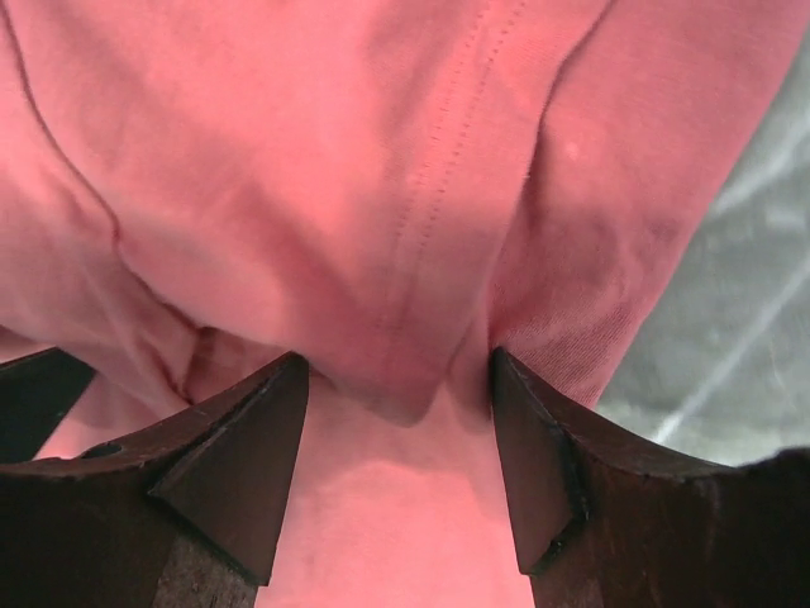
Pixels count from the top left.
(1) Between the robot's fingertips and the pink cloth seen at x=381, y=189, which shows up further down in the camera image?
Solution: the robot's fingertips
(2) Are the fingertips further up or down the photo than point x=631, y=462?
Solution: up
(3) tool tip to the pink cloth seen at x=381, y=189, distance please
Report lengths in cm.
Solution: 5 cm
